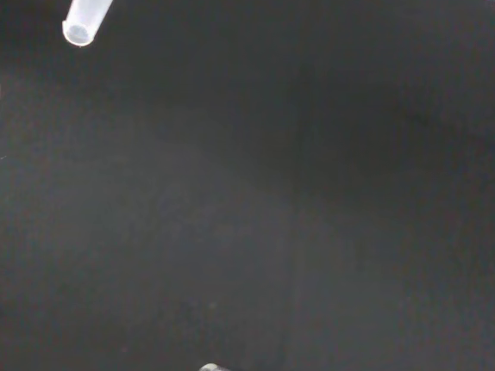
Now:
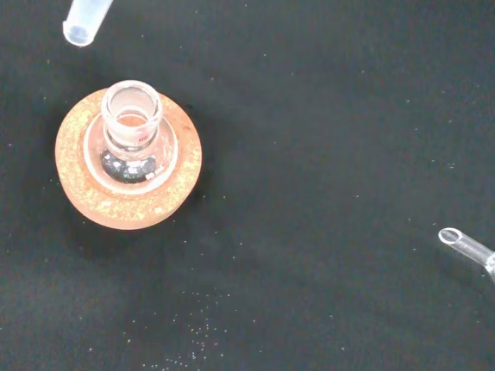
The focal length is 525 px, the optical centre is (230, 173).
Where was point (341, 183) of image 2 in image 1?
[106, 342]
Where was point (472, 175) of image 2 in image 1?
[232, 310]
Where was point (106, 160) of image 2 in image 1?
out of view
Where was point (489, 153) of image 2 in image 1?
[246, 287]
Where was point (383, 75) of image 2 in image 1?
[145, 235]
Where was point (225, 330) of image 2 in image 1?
out of view
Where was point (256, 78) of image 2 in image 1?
[21, 259]
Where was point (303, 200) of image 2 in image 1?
[69, 366]
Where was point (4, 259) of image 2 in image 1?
out of view
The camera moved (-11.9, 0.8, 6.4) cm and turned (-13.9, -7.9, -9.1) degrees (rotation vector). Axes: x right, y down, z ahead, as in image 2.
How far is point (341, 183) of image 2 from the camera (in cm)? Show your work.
In image 1: (106, 342)
Lens distortion: small
Corrected for the turn = (106, 342) rotated by (13.9, 7.9, 9.1) degrees = (170, 193)
Parallax in x = 170 − 341 = -171 px
Pixels from centre = 170 − 230 = -60 px
Depth = (focal length × move right − pixels from centre × move ahead) / parallax = (525 × (-11.9) − (-60) × 6.4) / (-171) = (-6247.5 − (-384)) / (-171) = -5863.5 / (-171) = 34.3 cm
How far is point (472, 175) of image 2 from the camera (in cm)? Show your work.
In image 1: (232, 310)
Lens distortion: small
Corrected for the turn = (232, 310) rotated by (13.9, 7.9, 9.1) degrees = (292, 185)
Parallax in x = 292 − 472 = -180 px
Pixels from centre = 292 − 230 = 62 px
Depth = (focal length × move right − pixels from centre × move ahead) / parallax = (525 × (-11.9) − 62 × 6.4) / (-180) = (-6247.5 − 396.8) / (-180) = -6644.3 / (-180) = 36.9 cm
